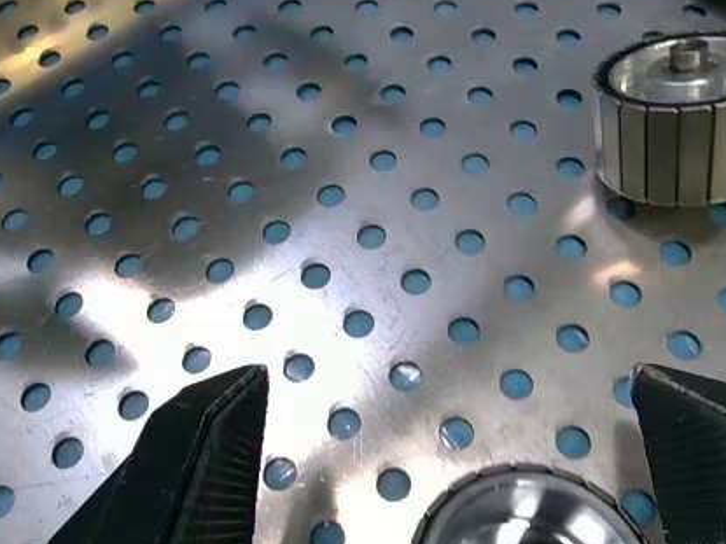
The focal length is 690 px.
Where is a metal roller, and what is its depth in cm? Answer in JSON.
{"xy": [690, 112], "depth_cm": 12.3}
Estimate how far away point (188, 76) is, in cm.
18.2
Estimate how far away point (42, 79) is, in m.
0.186
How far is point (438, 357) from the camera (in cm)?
13.6
